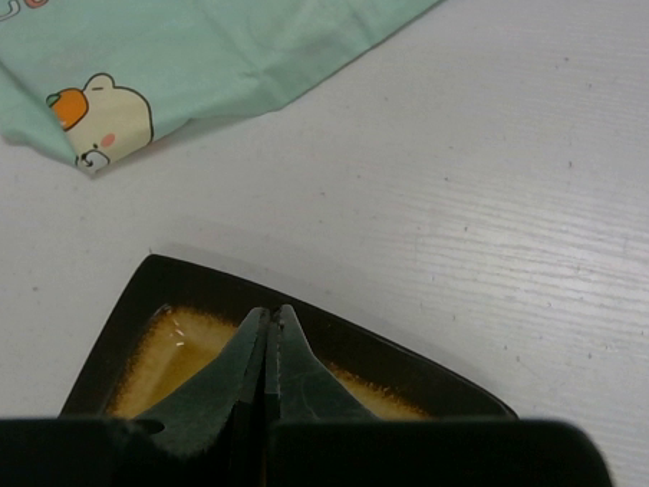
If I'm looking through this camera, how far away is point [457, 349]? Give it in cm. roughly 27.3 centimetres
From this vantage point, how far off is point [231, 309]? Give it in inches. roughly 10.7 inches
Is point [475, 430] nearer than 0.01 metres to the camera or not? no
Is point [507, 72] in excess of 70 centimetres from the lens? no
